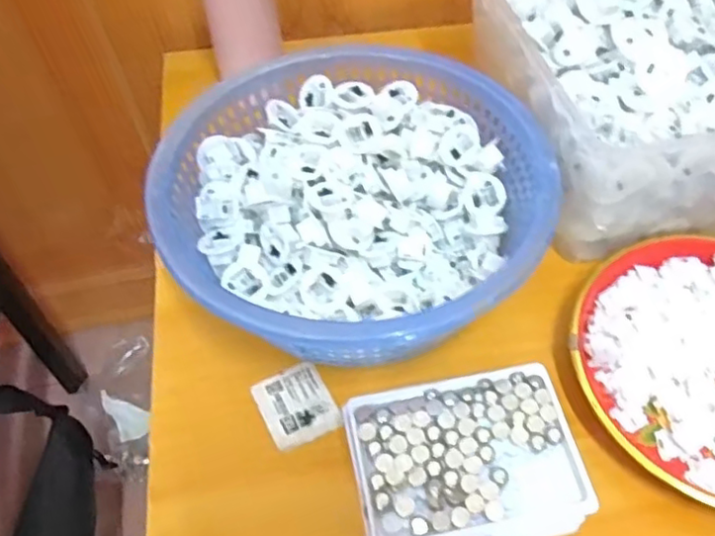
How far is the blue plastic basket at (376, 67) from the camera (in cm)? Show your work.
Opposite edges: (145, 197), (562, 197)
True span ~ 30.9 cm
Span in pixels = 562 - 145 = 417 px
Focal length ~ 640 px
Depth = focal length * true span / span in pixels = 640 * 30.9 / 417 = 47.4 cm
